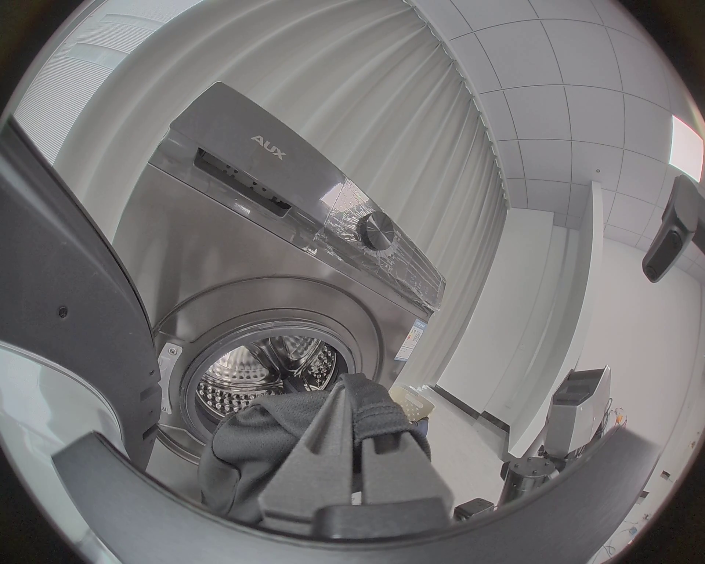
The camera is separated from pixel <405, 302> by 37.4cm.
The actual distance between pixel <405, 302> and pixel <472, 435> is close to 189.9cm.
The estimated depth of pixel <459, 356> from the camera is 207.8cm.
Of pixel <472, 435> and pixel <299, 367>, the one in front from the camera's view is pixel <299, 367>.
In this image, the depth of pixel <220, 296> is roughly 19.7cm.
